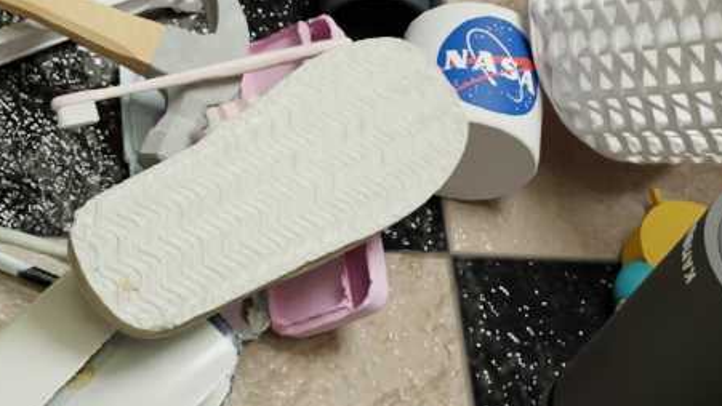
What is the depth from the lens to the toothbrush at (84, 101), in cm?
83.3
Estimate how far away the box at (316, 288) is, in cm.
88.8
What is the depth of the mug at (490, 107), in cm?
92.4
